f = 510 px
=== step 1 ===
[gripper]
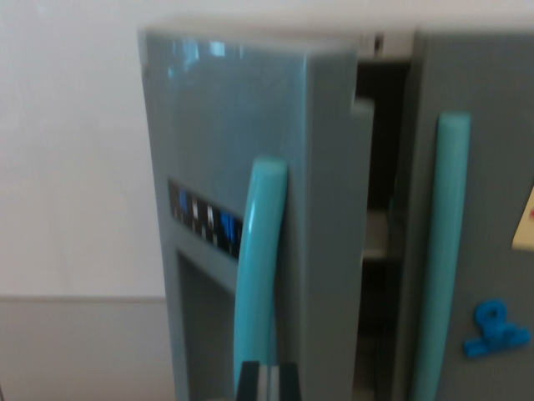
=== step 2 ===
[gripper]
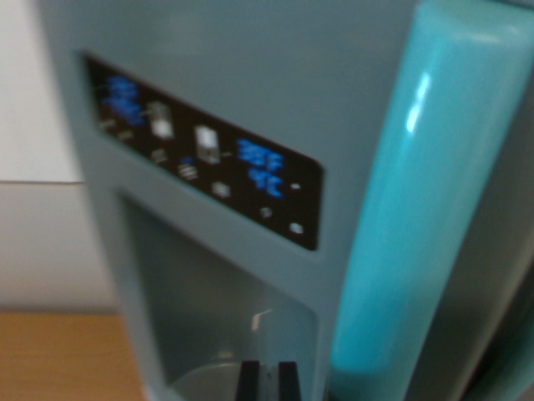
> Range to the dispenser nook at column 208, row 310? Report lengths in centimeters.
27.8 centimetres
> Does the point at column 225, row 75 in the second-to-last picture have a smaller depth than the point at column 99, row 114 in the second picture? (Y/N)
N
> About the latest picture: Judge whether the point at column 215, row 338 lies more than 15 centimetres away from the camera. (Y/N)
Y
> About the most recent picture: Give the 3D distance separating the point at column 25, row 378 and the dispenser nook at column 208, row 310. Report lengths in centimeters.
40.2 centimetres
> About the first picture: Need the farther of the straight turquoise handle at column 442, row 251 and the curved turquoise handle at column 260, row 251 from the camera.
the straight turquoise handle
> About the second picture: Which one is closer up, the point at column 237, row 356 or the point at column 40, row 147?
the point at column 237, row 356
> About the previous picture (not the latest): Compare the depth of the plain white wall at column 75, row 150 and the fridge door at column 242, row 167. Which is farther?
the plain white wall
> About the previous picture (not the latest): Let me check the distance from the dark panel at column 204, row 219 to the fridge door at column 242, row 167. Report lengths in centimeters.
6.5 centimetres
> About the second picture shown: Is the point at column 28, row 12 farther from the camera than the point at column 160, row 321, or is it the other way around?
the point at column 28, row 12
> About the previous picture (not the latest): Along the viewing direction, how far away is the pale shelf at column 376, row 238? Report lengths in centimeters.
44.3 centimetres
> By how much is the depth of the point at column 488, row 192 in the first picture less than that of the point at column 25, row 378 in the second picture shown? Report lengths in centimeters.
20.2 centimetres
